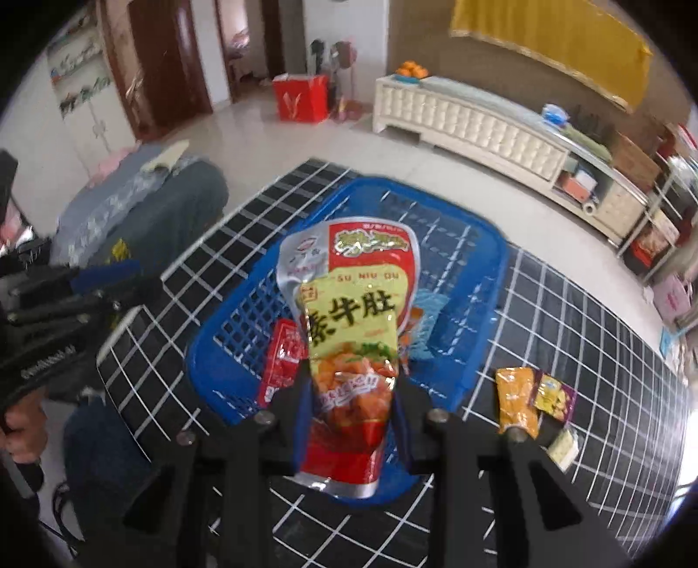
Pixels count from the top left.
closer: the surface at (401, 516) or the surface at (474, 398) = the surface at (401, 516)
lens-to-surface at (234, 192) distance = 116.0 cm
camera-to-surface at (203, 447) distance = 6.4 cm
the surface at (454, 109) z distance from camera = 106.1 cm
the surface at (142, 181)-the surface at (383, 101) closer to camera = the surface at (142, 181)
